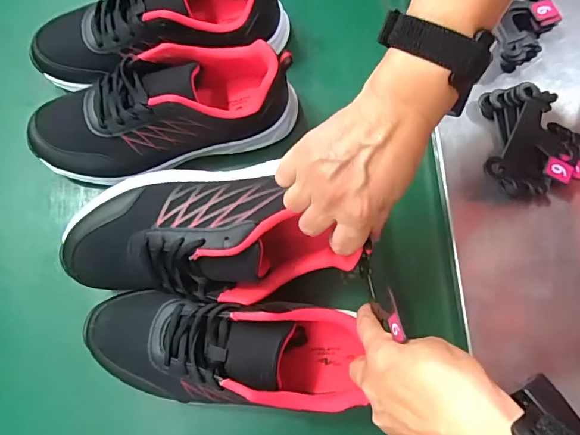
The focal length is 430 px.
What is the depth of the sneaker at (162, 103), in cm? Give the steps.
Opposite edges: (26, 140), (287, 78)
True size parallel to the image plane ~ 26.5 cm
Size in pixels = sqrt((287 - 26)**2 + (140 - 78)**2) = 268 px
Depth = focal length * true size / size in pixels = 430 * 26.5 / 268 = 42.5 cm
